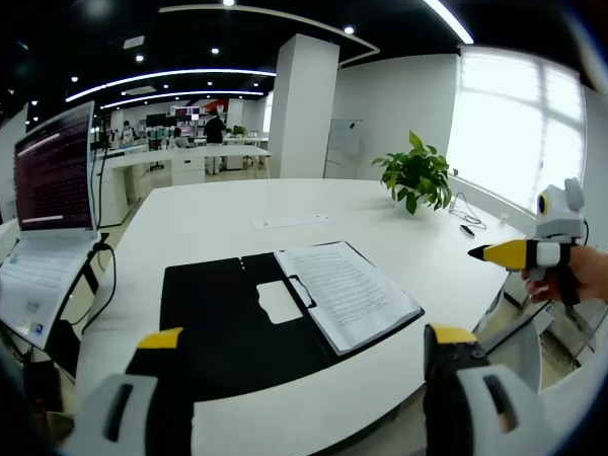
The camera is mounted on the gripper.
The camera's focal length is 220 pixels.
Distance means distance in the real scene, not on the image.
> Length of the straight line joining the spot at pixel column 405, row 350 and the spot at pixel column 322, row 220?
52.8 centimeters.
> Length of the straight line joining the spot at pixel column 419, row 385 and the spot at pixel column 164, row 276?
53.0 centimeters.
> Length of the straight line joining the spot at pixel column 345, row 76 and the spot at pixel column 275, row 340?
450.3 centimeters.
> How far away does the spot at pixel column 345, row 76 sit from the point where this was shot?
338.2 centimeters.
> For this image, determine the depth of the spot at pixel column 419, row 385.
22.5 centimeters.
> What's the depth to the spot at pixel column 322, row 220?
75.2 centimeters.
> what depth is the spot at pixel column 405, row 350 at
29.2 centimeters.
